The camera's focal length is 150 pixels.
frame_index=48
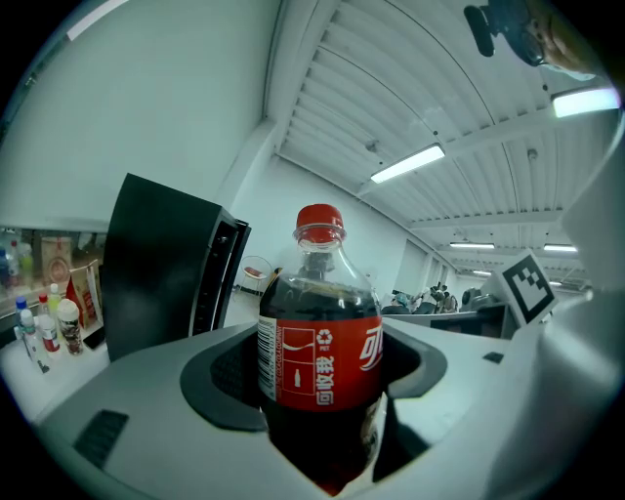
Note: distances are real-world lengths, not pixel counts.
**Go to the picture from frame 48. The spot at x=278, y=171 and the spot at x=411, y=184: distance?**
~2.55 metres

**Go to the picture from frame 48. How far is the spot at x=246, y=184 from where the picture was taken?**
~1.76 metres

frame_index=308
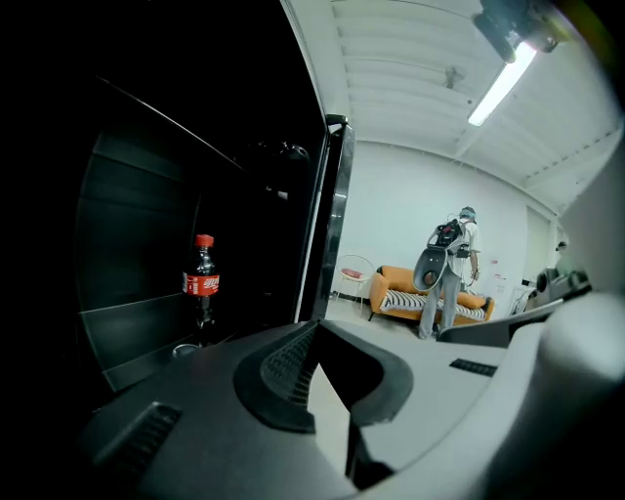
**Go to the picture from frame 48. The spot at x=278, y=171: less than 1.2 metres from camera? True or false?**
false

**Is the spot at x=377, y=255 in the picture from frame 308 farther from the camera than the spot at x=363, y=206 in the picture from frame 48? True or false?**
false

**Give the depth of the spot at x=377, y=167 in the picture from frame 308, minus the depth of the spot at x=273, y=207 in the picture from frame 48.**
-0.52 metres

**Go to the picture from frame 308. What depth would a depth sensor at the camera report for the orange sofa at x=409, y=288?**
~1.75 metres

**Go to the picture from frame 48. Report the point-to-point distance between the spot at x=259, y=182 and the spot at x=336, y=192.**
~1.64 metres

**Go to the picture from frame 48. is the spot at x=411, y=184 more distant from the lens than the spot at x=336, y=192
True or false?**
false

